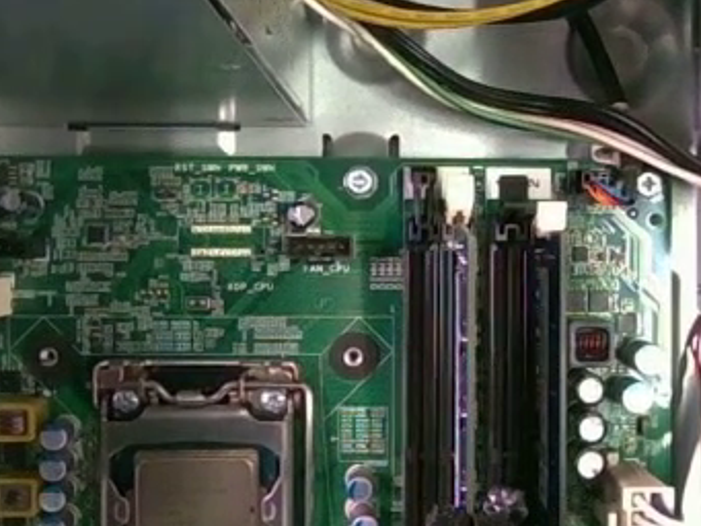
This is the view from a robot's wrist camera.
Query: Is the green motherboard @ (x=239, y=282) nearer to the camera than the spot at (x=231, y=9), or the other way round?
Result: the spot at (x=231, y=9)
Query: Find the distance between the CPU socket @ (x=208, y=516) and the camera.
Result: around 20.2 cm
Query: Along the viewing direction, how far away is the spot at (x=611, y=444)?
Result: around 19.5 cm
